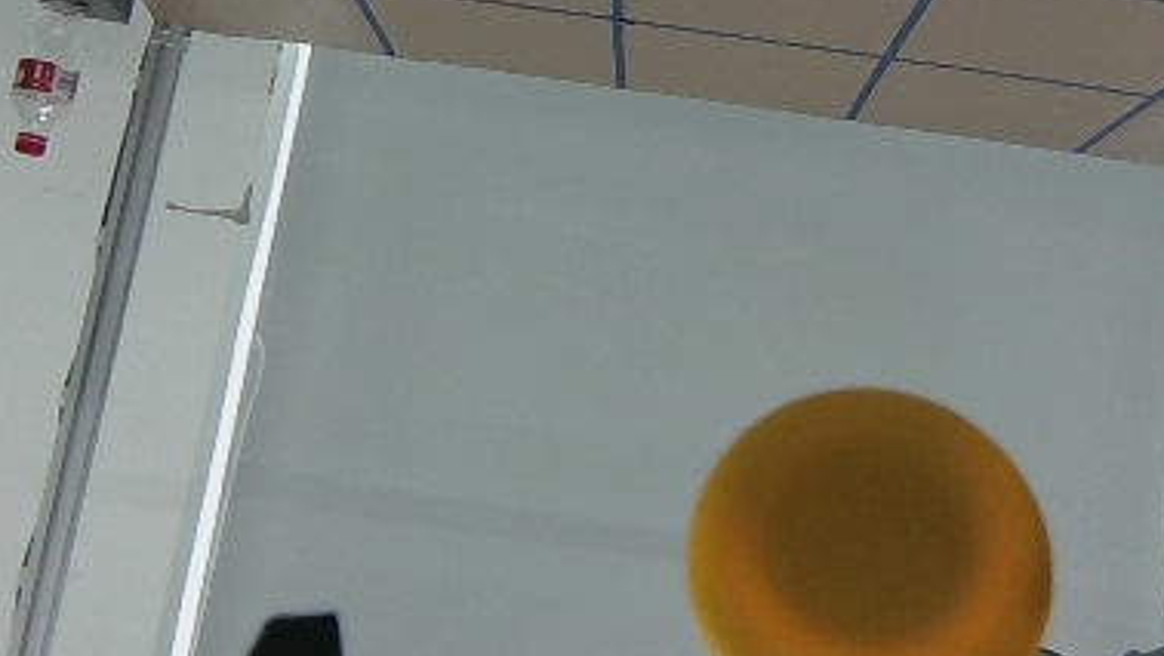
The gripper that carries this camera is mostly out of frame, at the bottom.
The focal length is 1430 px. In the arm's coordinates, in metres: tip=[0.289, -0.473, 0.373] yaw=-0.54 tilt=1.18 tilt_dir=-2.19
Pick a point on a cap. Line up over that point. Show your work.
Cap: pixel (873, 571)
Going straight down, the gripper lands: above the image
Error right in the image ≈ 0.009 m
Error up in the image ≈ 0.008 m (measured in the arm's xy plane; from this camera angle, the point appears below the landing spot)
Image right, in the arm's axes = (cos(yaw), sin(yaw)) = (cos(-0.54), sin(-0.54)) = (0.858, -0.514)
Image up, in the arm's axes = (-sin(yaw), cos(yaw)) = (0.514, 0.858)
Move = error right * image right + error up * image up = 0.009 * (0.858, -0.514) + 0.008 * (0.514, 0.858) = (0.012, 0.002) m
New position = tip + move = (0.289, -0.473) + (0.012, 0.002) = (0.301, -0.471) m
Distance to move = sqrt(0.012^2 + 0.002^2) = 0.012 m
Already lined up (within 0.02 m)? 0.012 < 0.02, so yes
